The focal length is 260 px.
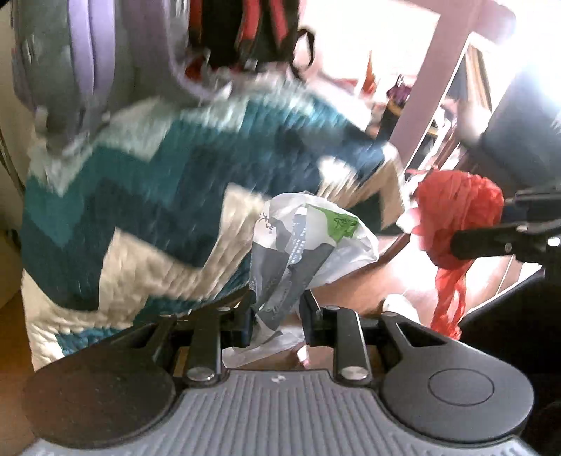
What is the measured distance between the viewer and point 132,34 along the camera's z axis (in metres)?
0.243

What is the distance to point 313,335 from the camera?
9.5 cm

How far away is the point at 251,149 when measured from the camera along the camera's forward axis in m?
0.367

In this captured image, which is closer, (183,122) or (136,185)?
(136,185)

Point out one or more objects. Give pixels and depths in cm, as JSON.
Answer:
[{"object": "crumpled white plastic bag", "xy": [309, 239], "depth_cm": 12.0}]

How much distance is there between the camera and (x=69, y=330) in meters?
0.222

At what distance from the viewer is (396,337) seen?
7.4 centimetres

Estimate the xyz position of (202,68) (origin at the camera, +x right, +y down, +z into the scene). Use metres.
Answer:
(-0.148, -0.319, 0.424)

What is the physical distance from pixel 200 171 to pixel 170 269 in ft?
0.441

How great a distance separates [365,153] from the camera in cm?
40.0

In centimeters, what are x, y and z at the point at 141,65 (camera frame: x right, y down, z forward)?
(-20.3, -24.7, 29.1)

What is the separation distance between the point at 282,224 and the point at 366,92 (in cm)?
91.9

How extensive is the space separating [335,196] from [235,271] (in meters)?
0.185

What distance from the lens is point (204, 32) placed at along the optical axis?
0.413m

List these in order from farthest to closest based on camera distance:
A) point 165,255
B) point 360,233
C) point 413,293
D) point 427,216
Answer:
point 413,293 > point 165,255 > point 427,216 > point 360,233

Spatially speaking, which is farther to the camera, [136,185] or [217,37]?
[217,37]

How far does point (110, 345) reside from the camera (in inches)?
2.50

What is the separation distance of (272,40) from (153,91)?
317 mm
